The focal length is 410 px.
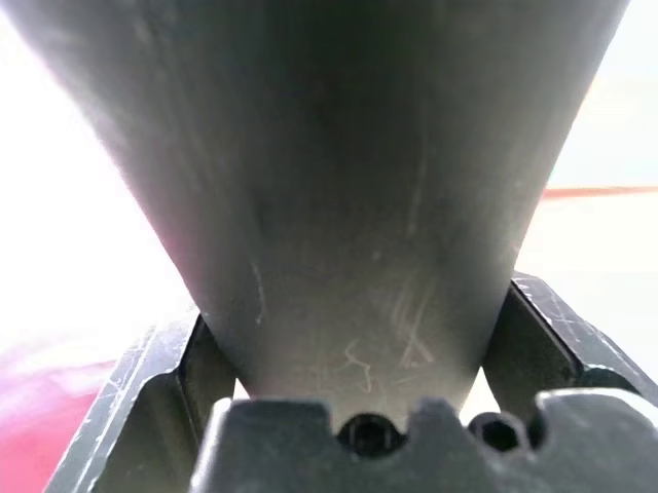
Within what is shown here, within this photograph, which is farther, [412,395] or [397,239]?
[412,395]

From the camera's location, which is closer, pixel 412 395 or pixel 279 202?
pixel 279 202

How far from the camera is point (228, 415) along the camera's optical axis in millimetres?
48

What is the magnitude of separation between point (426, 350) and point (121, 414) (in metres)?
0.05

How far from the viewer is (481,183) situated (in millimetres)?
47

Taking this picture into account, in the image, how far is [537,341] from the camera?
66 mm

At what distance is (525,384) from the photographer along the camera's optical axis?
0.231 feet

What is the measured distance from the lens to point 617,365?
59 mm

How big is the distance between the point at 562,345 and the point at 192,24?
65 mm

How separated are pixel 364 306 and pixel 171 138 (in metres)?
0.03

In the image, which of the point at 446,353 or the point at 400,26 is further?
the point at 446,353

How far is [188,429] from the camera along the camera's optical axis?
66 mm

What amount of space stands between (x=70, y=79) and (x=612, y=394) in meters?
0.07

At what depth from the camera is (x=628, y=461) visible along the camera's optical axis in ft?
0.14

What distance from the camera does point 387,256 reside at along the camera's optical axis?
0.05m

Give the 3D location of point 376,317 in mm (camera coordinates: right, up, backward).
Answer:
(8, -10, -58)

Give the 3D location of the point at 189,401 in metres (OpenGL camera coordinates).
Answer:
(-0.022, -0.025, -0.065)

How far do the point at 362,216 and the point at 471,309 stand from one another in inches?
0.98

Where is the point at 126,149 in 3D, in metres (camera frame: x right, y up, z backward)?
(-0.023, 0.011, -0.047)

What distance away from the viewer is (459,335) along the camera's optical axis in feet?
0.21
